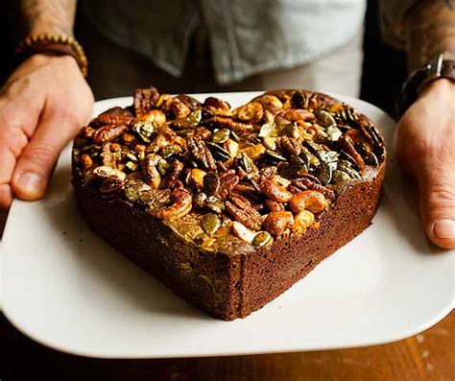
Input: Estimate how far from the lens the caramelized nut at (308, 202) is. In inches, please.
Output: ~29.3 in
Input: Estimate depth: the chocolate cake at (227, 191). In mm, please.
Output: ~747 mm
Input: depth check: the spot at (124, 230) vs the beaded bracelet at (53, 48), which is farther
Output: the beaded bracelet at (53, 48)
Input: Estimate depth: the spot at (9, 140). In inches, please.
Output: ~33.7 in
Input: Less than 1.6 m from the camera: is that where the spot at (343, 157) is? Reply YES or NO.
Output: YES
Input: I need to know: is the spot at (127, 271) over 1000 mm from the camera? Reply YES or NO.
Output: NO
